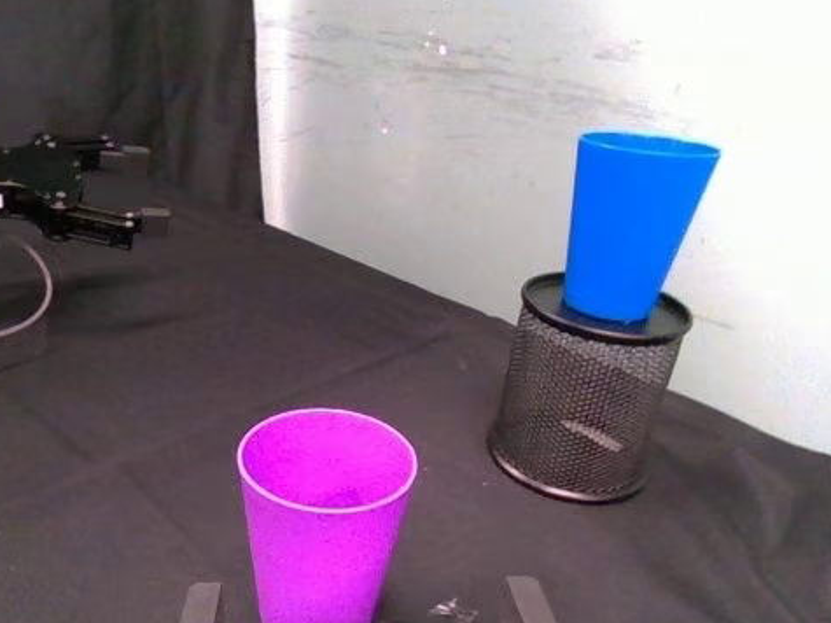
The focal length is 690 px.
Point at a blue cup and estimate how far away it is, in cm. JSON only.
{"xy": [639, 182], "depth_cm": 29.9}
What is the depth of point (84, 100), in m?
0.905
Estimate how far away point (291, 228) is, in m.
1.192
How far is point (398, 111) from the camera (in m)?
0.951
